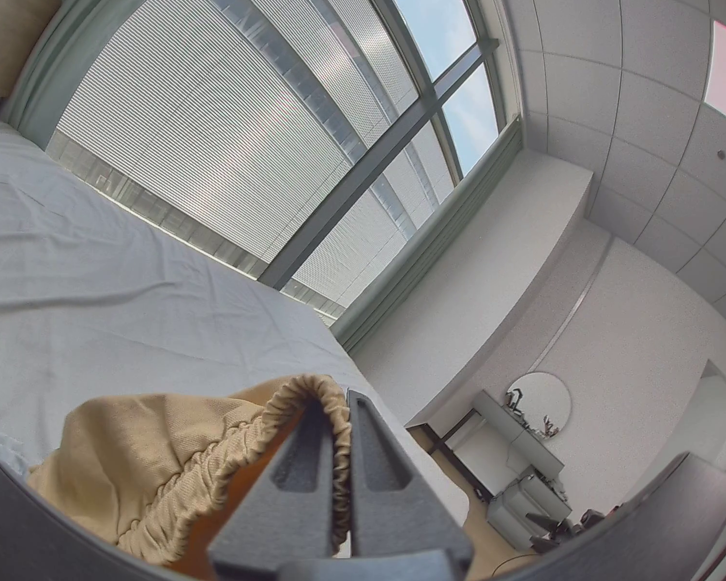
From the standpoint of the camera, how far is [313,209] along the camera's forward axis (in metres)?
1.465

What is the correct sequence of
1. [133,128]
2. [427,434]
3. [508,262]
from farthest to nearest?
[427,434] → [508,262] → [133,128]

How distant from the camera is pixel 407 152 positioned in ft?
5.121

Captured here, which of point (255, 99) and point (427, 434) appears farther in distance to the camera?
point (427, 434)

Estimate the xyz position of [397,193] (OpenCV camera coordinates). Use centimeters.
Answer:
(25.4, -68.6, 171.0)

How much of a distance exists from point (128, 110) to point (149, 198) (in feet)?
1.303

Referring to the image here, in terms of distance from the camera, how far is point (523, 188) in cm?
211.8

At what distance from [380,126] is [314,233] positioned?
0.813 meters

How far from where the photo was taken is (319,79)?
1.000 meters

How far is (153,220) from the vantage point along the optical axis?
0.887m

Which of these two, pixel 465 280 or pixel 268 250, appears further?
pixel 465 280

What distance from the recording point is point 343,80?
1.079 metres

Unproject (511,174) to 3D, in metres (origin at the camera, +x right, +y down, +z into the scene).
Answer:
(1.545, -1.137, 2.219)

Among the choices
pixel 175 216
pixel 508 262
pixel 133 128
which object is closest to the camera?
pixel 133 128

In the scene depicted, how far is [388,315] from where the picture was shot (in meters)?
2.208

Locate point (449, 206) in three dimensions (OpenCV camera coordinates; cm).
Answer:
(72.2, -66.8, 194.7)

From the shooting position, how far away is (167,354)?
0.461 m

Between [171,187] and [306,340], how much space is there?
3.169 feet

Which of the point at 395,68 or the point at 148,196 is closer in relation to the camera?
the point at 148,196

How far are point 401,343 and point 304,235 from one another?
1.238 meters

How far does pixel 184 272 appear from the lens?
0.771 m

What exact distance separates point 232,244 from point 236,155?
48.0 cm

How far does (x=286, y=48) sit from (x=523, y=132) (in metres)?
2.410
